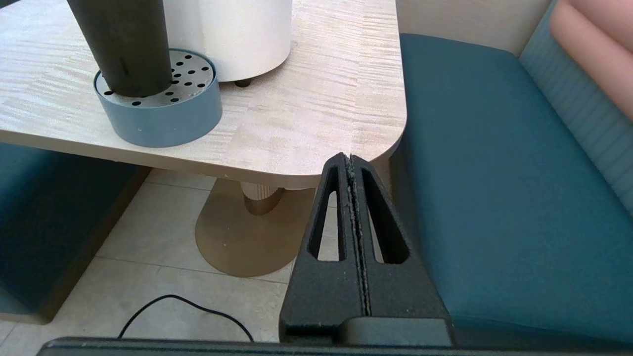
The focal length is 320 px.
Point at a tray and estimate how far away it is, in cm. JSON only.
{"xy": [162, 119], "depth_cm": 31.0}
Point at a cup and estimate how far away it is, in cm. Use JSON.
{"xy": [124, 44], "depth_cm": 27.2}
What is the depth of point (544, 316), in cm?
56.7
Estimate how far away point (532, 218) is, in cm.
70.8
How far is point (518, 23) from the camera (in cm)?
124.8
